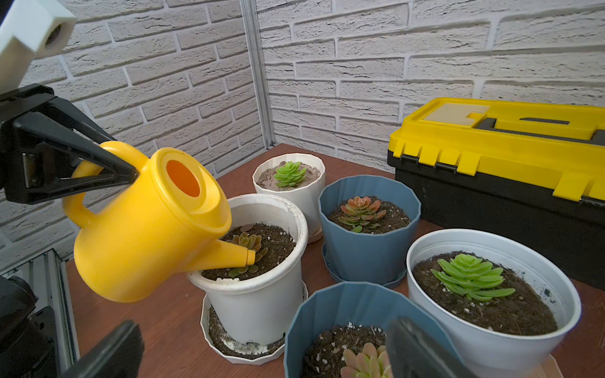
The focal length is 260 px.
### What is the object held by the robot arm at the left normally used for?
Watering plants

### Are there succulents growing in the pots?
Yes, there are succulents growing in the pots.

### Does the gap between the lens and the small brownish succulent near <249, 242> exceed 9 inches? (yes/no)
Yes

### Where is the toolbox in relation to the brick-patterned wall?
The toolbox is next to the brick-patterned wall, in front of it.

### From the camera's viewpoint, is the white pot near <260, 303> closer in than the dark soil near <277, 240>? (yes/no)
Yes

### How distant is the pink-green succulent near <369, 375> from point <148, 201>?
Around 9.0 inches

